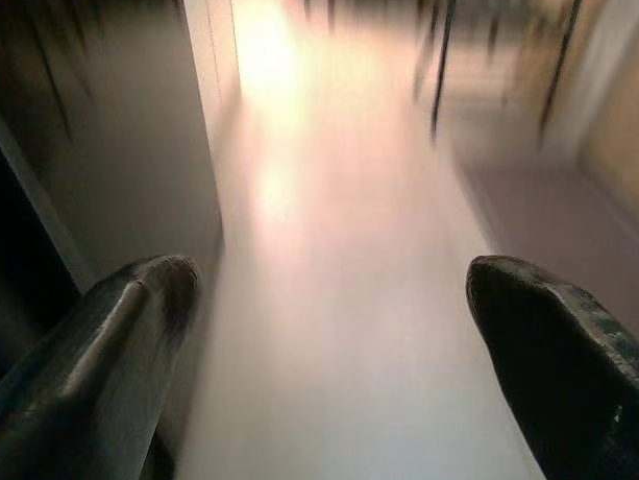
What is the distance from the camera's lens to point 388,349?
875mm

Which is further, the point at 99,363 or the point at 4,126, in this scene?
the point at 4,126

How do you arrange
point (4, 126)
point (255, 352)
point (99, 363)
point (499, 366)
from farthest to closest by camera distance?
point (255, 352), point (4, 126), point (499, 366), point (99, 363)

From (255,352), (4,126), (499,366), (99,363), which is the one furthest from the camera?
(255,352)

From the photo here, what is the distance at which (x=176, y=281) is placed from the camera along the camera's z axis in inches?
3.55

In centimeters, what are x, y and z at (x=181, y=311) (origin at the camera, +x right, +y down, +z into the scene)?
(-3.0, 1.6, 9.3)

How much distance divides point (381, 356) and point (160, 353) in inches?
32.67

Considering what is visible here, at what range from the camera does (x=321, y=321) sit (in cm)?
91.6

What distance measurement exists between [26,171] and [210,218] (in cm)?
70.3

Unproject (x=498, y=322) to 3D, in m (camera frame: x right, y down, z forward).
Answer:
(0.038, 0.018, 0.089)

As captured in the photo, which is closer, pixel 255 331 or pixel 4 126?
pixel 4 126

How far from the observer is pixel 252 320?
0.92 metres

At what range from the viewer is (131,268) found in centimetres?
8.3

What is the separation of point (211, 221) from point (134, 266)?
969 millimetres

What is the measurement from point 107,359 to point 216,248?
3.268ft

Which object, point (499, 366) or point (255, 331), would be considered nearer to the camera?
point (499, 366)

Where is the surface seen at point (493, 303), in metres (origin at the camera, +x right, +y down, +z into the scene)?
(0.037, 0.014, 0.091)

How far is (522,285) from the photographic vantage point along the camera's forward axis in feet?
0.27

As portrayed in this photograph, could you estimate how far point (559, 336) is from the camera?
0.07 meters

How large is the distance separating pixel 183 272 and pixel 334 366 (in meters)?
0.81

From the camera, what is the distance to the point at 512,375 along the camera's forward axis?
0.08 m

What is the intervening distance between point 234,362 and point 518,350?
33.24 inches

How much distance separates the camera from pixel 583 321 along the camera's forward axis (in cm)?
6.8
